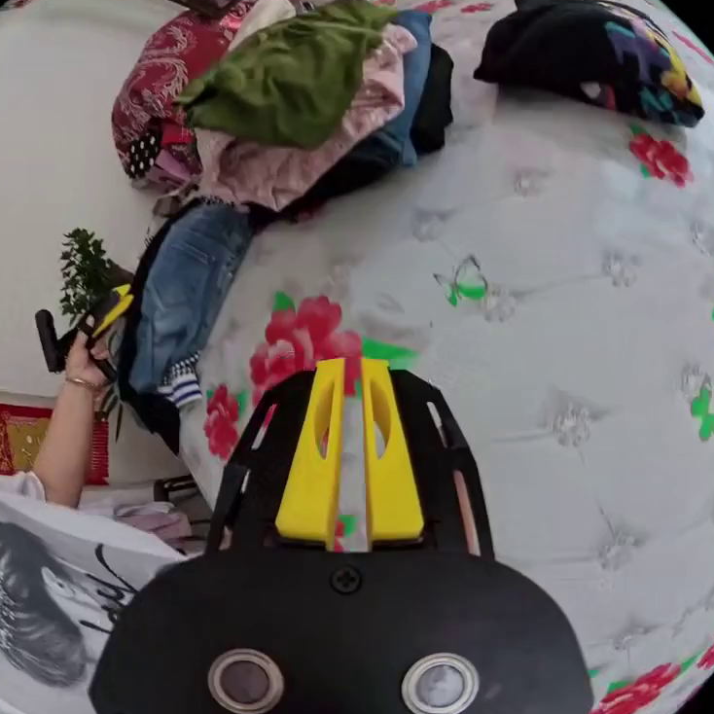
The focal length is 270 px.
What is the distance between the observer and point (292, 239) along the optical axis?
0.456 meters

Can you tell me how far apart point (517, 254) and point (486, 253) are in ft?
0.105

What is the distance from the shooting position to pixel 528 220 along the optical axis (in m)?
0.238

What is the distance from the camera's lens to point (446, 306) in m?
0.277

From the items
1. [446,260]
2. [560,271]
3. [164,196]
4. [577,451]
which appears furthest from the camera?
[164,196]

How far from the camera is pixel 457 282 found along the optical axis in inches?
10.84

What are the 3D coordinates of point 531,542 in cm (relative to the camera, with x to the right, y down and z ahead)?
(16.1, 16.2, 18.3)

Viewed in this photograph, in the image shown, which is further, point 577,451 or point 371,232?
point 371,232

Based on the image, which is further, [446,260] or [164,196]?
[164,196]

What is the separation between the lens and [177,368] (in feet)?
1.864

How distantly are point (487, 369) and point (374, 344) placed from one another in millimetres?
131

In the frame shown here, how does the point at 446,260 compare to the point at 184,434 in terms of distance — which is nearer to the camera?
the point at 446,260

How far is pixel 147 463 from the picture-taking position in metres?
1.898

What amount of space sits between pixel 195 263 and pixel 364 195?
0.427 m

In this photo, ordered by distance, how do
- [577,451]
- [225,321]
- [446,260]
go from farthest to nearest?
[225,321], [446,260], [577,451]

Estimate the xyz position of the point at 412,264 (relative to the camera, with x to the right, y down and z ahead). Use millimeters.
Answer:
(66, -109, 310)

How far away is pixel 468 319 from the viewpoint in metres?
0.263

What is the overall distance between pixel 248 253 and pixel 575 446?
62.7 cm

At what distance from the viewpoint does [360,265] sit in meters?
0.354

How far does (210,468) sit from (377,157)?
0.617m

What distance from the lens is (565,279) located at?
0.695 ft

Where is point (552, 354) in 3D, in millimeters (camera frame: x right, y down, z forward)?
(175, -4, 212)

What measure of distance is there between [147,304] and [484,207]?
2.394 ft
